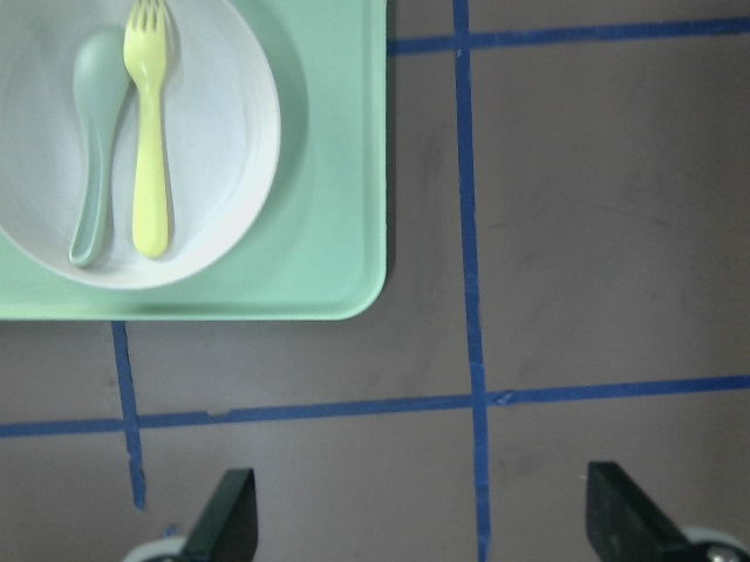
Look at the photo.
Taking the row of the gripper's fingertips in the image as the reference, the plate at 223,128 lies above it.
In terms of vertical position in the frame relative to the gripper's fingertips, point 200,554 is further down.
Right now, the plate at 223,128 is 0.272 metres from the gripper tips.
